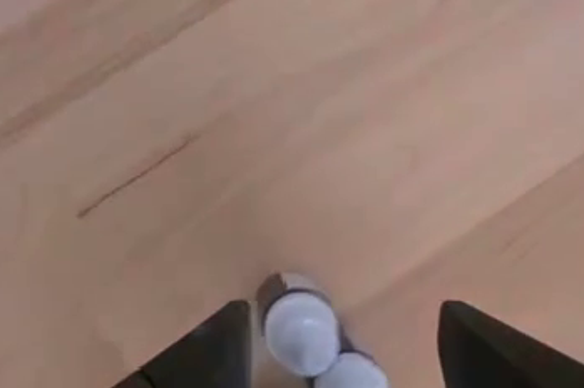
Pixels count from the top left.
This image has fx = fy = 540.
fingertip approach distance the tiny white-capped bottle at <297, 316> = 22 millimeters.
